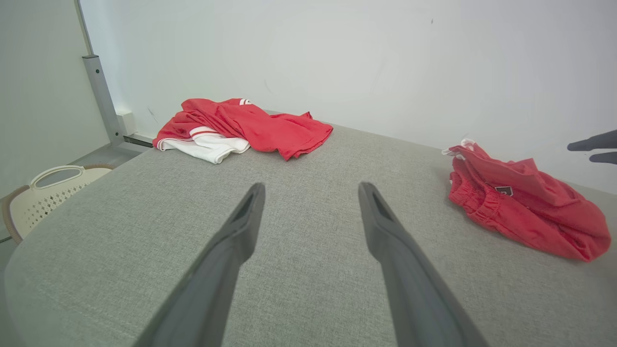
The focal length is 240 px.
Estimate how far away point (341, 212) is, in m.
0.283
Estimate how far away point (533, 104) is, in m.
0.559
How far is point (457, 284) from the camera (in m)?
0.228
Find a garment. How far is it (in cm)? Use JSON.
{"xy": [290, 134], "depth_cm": 39.8}
